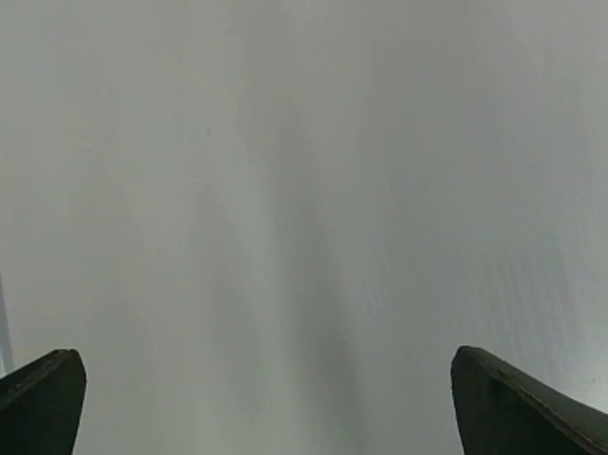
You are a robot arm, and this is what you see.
Can you estimate how far the surface at (607, 404) is from the surface at (221, 76)? -> 21.4 cm
Can you estimate how far the surface at (32, 224) is from the surface at (332, 23)? -> 18.2 cm
Can you estimate how far the surface at (511, 320) is from the surface at (204, 71)? -> 17.6 cm
how much further back is the surface at (221, 76) compared to the surface at (511, 320) -> 4.8 cm
Distance from camera to the surface at (332, 23) minus distance to the surface at (607, 404): what is it? -> 4.6 cm
How far from the camera would you say the surface at (204, 71) is? -> 30.8 cm
Camera distance of the surface at (221, 454)? -> 29.0 cm
